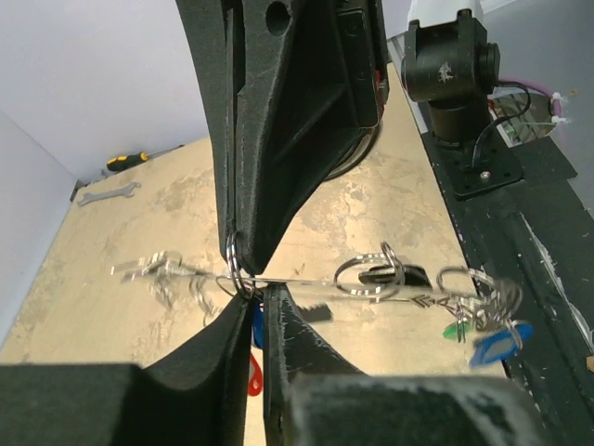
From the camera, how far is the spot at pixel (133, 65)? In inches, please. 28.2 inches.
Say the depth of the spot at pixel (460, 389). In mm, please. 35 millimetres.
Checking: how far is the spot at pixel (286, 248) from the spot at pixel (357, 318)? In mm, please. 140 millimetres.
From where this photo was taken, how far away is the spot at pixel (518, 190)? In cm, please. 41.5 centimetres.
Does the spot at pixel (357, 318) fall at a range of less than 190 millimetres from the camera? No.
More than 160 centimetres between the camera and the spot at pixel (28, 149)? No.
